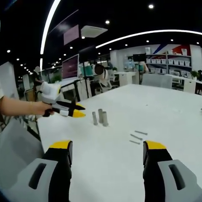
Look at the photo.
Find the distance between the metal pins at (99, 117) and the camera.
40.7 cm

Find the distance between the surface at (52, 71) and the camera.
454.6 cm

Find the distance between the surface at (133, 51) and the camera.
496.3 cm

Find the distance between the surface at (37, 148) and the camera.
25.1 cm

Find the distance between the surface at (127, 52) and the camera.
528.3 cm

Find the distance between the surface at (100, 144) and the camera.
28.2 cm

